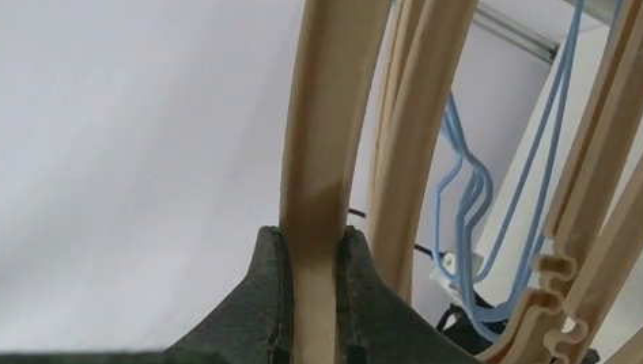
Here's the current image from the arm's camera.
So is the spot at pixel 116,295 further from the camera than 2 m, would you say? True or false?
false
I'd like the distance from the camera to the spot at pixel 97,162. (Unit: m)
0.967 m
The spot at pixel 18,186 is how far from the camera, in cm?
94.9 cm
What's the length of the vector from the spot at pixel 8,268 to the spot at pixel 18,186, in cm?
13.5 cm
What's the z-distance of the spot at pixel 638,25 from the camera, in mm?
228 mm
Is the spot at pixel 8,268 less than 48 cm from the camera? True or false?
false
